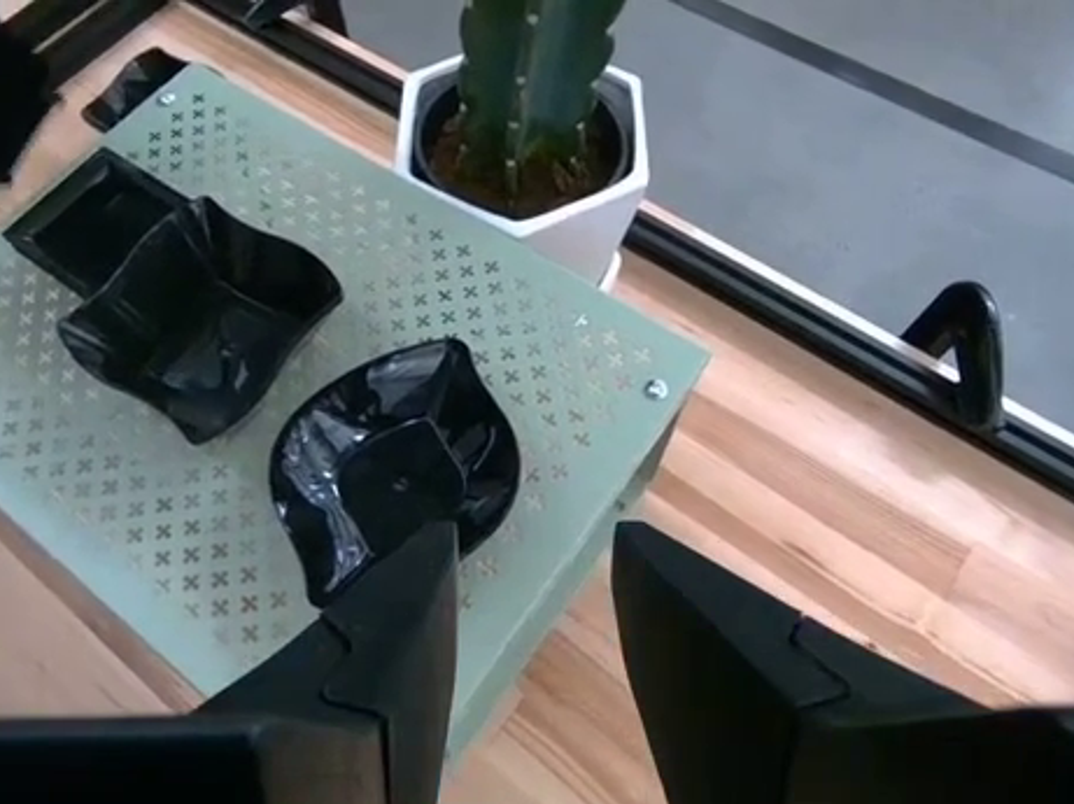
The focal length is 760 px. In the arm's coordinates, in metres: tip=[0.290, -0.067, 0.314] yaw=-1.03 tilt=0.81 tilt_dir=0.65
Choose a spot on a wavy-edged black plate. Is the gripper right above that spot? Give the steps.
Wavy-edged black plate: pixel (394, 450)
Where the gripper would land: (562, 712)
Error right in the image: about -0.056 m
Error up in the image: about 0.078 m
Image right, in the arm's axes = (cos(yaw), sin(yaw)) = (cos(-1.03), sin(-1.03)) = (0.515, -0.857)
Image up, in the arm's axes = (-sin(yaw), cos(yaw)) = (0.857, 0.515)
Move = error right * image right + error up * image up = -0.056 * (0.515, -0.857) + 0.078 * (0.857, 0.515) = (0.038, 0.088) m
Goal = tip + move = (0.290, -0.067) + (0.038, 0.088) = (0.328, 0.021) m
Distance to move = sqrt(0.038^2 + 0.088^2) = 0.096 m
Lined up (within 0.02 m)? 0.096 >= 0.02, so no
